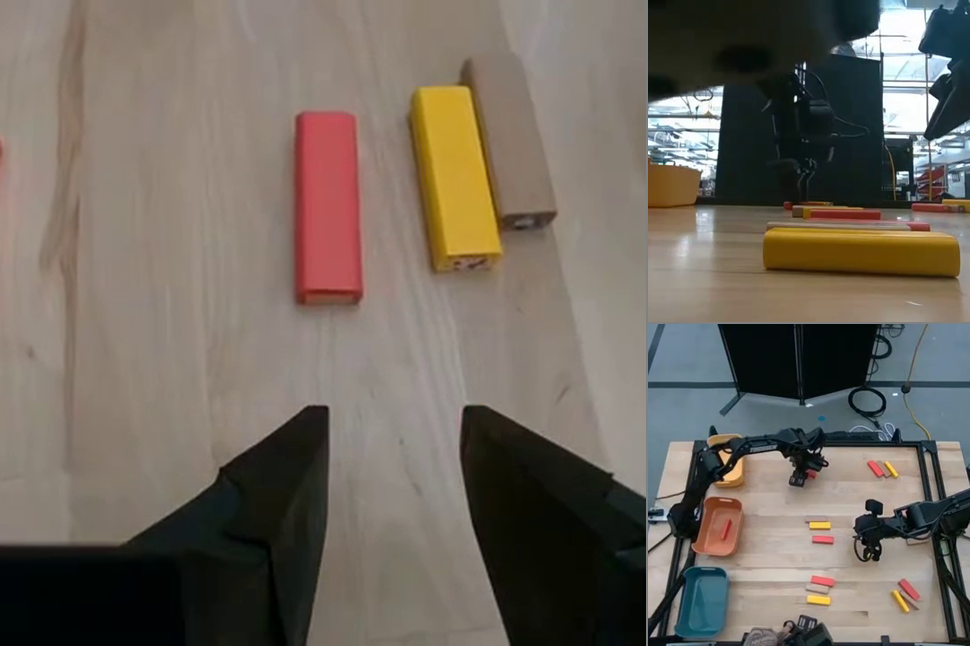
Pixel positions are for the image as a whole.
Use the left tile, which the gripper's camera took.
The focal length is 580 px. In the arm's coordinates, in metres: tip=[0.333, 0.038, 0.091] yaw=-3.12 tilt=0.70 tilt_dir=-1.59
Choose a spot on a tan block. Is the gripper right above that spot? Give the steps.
Tan block: at (509, 140)
Spot straight below the gripper: (367, 475)
Offset right in the image ~ 0.057 m
Offset up in the image ~ 0.129 m
Image right, in the arm's axes = (cos(yaw), sin(yaw)) = (cos(-3.12), sin(-3.12)) = (-1.000, -0.022)
Image up, in the arm's axes = (-sin(yaw), cos(yaw)) = (0.022, -1.000)
Move = offset right * image right + offset up * image up = 0.057 * (-1.000, -0.022) + 0.129 * (0.022, -1.000) = (-0.054, -0.130) m
New position = tip + move = (0.333, 0.038) + (-0.054, -0.130) = (0.279, -0.092) m
Distance to move = sqrt((-0.054)**2 + (-0.130)**2) = 0.141 m
Lined up (within 0.02 m)? 0.141 >= 0.02, so no
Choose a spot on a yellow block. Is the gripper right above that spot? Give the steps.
Yellow block: at (455, 178)
Spot straight below the gripper: (367, 475)
Offset right in the image ~ 0.034 m
Offset up in the image ~ 0.109 m
Image right, in the arm's axes = (cos(yaw), sin(yaw)) = (cos(-3.12), sin(-3.12)) = (-1.000, -0.022)
Image up, in the arm's axes = (-sin(yaw), cos(yaw)) = (0.022, -1.000)
Move = offset right * image right + offset up * image up = 0.034 * (-1.000, -0.022) + 0.109 * (0.022, -1.000) = (-0.032, -0.110) m
New position = tip + move = (0.333, 0.038) + (-0.032, -0.110) = (0.301, -0.072) m
Distance to move = sqrt((-0.032)**2 + (-0.110)**2) = 0.115 m
Lined up (within 0.02 m)? 0.115 >= 0.02, so no
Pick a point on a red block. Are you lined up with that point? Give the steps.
Red block: at (327, 180)
Spot straight below the gripper: (367, 475)
Offset right in the image ~ -0.015 m
Offset up in the image ~ 0.106 m
Image right, in the arm's axes = (cos(yaw), sin(yaw)) = (cos(-3.12), sin(-3.12)) = (-1.000, -0.022)
Image up, in the arm's axes = (-sin(yaw), cos(yaw)) = (0.022, -1.000)
Move = offset right * image right + offset up * image up = -0.015 * (-1.000, -0.022) + 0.106 * (0.022, -1.000) = (0.017, -0.106) m
New position = tip + move = (0.333, 0.038) + (0.017, -0.106) = (0.350, -0.068) m
Distance to move = sqrt(0.017**2 + (-0.106)**2) = 0.107 m
Lined up (within 0.02 m)? 0.107 >= 0.02, so no
